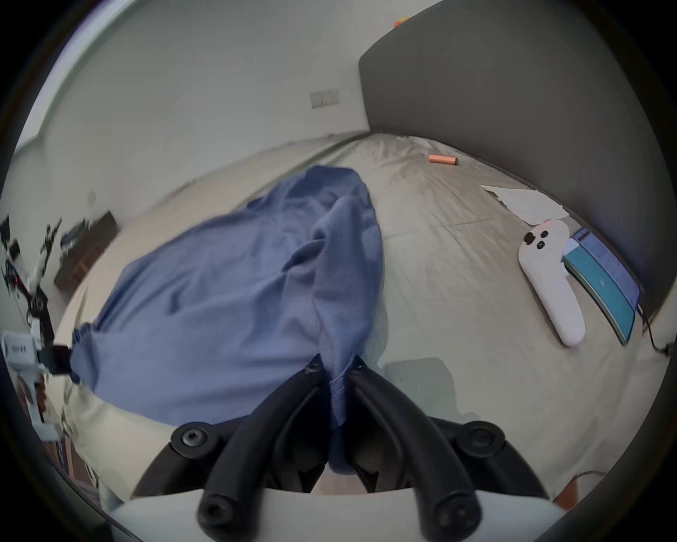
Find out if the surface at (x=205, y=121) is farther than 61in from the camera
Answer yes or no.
no
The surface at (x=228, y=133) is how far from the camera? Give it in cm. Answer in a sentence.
Relative to the camera, the surface at (x=228, y=133) sits at a depth of 94.4cm.
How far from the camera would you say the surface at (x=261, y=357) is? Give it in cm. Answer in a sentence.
Relative to the camera, the surface at (x=261, y=357) sits at a depth of 13.6cm.
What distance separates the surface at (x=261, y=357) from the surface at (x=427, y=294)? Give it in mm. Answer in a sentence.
From the surface at (x=261, y=357) to the surface at (x=427, y=294) it is 140mm.
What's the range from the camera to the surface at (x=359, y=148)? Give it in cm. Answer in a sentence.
From the viewpoint of this photo, the surface at (x=359, y=148) is 56.9cm away.
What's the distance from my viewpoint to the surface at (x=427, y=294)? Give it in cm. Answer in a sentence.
Measured from the camera, the surface at (x=427, y=294) is 15.3cm away.
